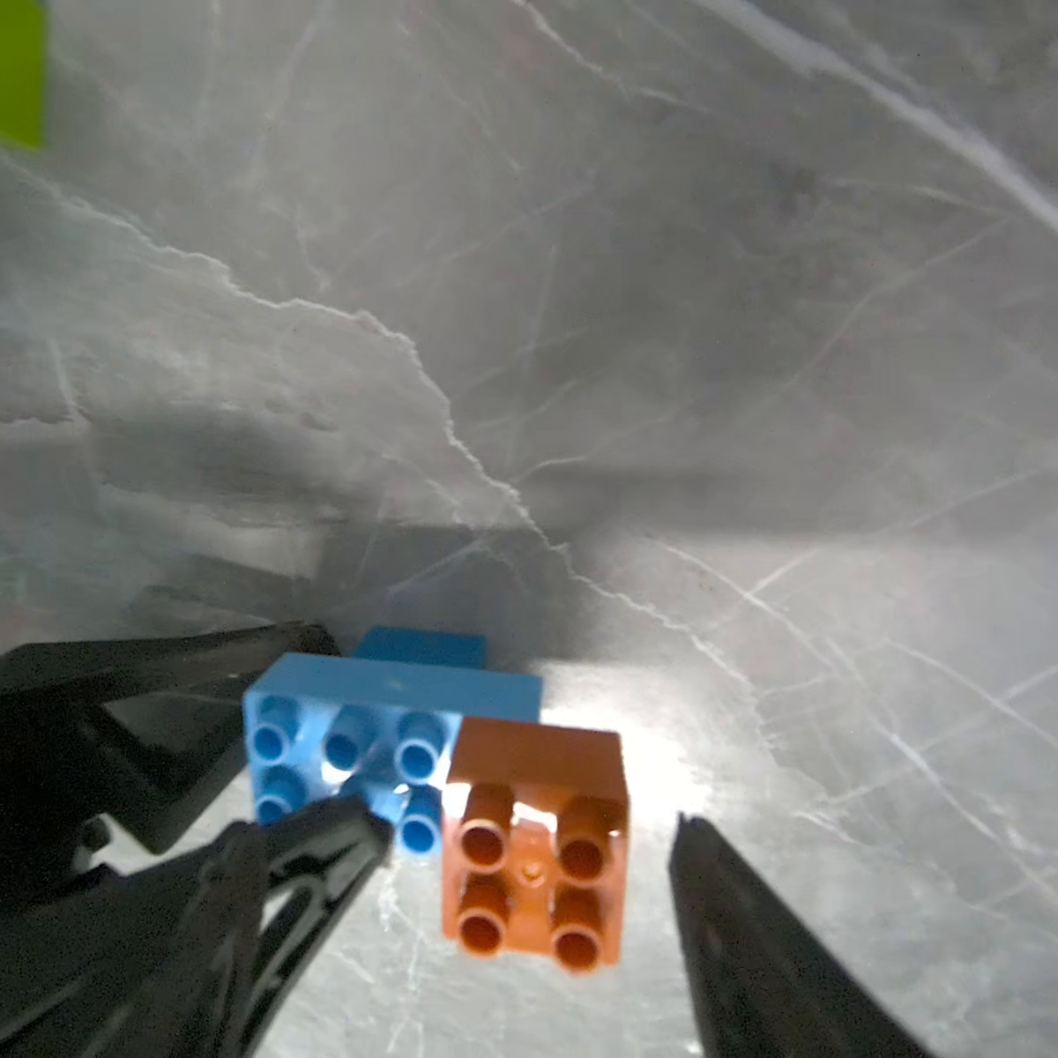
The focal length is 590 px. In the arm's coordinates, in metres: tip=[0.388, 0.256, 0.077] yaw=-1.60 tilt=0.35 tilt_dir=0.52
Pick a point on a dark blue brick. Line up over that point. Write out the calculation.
Dark blue brick: at (420, 646)
Spot straight below the gripper: (462, 825)
Offset right in the picture ~ -0.020 m
Offset up in the picture ~ 0.008 m
Picture right, in the arm's axes = (cos(yaw), sin(yaw)) = (cos(-1.60), sin(-1.60)) = (-0.029, -1.000)
Picture up, in the arm's axes = (-sin(yaw), cos(yaw)) = (1.000, -0.029)
Move = offset right * picture right + offset up * picture up = -0.020 * (-0.029, -1.000) + 0.008 * (1.000, -0.029) = (0.009, 0.020) m
Goal = tip + move = (0.388, 0.256) + (0.009, 0.020) = (0.397, 0.276) m
Length of the move = sqrt(0.009**2 + 0.020**2) = 0.022 m
Lined up before moving (within 0.02 m)? 0.022 >= 0.02, so no
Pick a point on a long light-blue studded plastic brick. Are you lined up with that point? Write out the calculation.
Long light-blue studded plastic brick: at (383, 696)
Spot straight below the gripper: (462, 825)
Offset right in the picture ~ -0.020 m
Offset up in the picture ~ 0.010 m
Picture right, in the arm's axes = (cos(yaw), sin(yaw)) = (cos(-1.60), sin(-1.60)) = (-0.029, -1.000)
Picture up, in the arm's axes = (-sin(yaw), cos(yaw)) = (1.000, -0.029)
Move = offset right * picture right + offset up * picture up = -0.020 * (-0.029, -1.000) + 0.010 * (1.000, -0.029) = (0.011, 0.020) m
Goal = tip + move = (0.388, 0.256) + (0.011, 0.020) = (0.399, 0.276) m
Length of the move = sqrt(0.011**2 + 0.020**2) = 0.023 m
Lined up (within 0.02 m)? 0.023 >= 0.02, so no
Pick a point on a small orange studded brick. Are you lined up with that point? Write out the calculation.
Small orange studded brick: at (534, 844)
Spot straight below the gripper: (462, 825)
Offset right in the picture ~ 0.012 m
Offset up in the picture ~ -0.004 m
Picture right, in the arm's axes = (cos(yaw), sin(yaw)) = (cos(-1.60), sin(-1.60)) = (-0.029, -1.000)
Picture up, in the arm's axes = (-sin(yaw), cos(yaw)) = (1.000, -0.029)
Move = offset right * picture right + offset up * picture up = 0.012 * (-0.029, -1.000) + (-0.004) * (1.000, -0.029) = (-0.004, -0.012) m
Goal = tip + move = (0.388, 0.256) + (-0.004, -0.012) = (0.384, 0.244) m
Length of the move = sqrt((-0.004)**2 + (-0.012)**2) = 0.013 m
Lined up (within 0.02 m)? 0.013 < 0.02, so yes
